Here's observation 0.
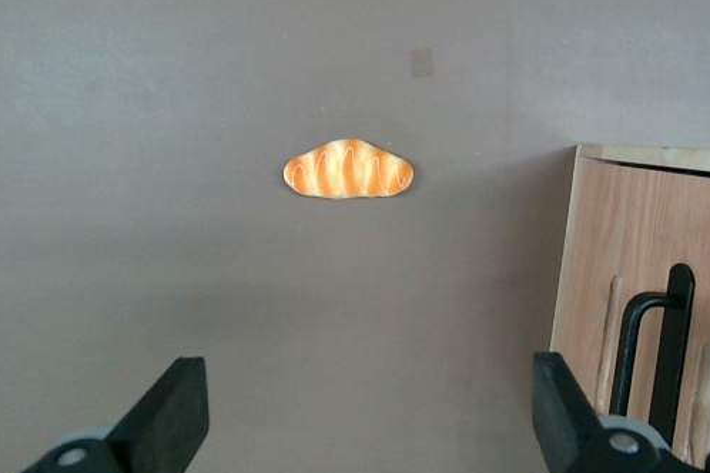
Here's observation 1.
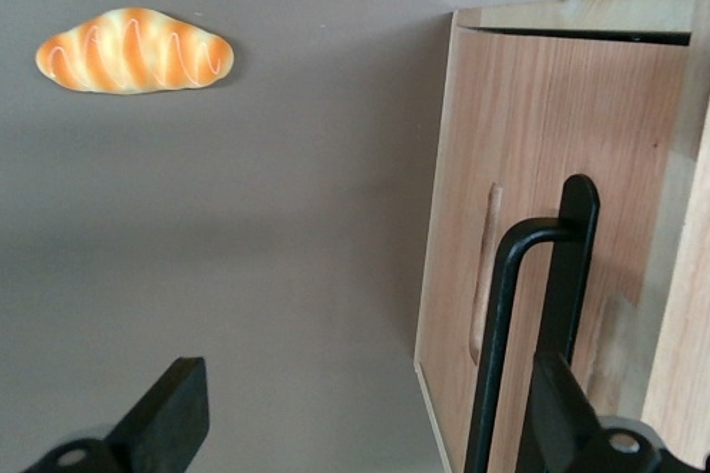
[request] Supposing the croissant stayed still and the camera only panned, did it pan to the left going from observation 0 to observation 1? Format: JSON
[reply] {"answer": "no"}
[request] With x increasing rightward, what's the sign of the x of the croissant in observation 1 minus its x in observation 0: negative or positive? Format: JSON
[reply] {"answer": "negative"}
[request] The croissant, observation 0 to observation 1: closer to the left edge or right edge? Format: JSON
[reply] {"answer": "left edge"}
